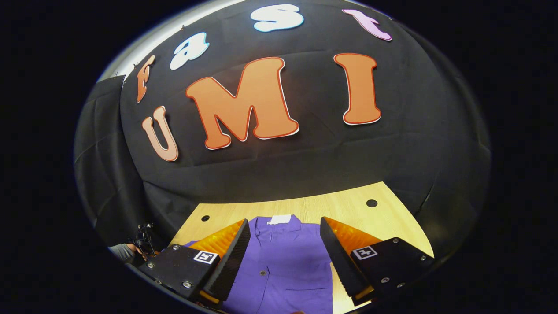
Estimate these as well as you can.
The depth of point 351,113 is 16in.
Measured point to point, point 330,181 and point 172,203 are 38in apart.
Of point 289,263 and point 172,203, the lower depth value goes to point 289,263.
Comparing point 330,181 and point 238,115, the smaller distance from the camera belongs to point 238,115.
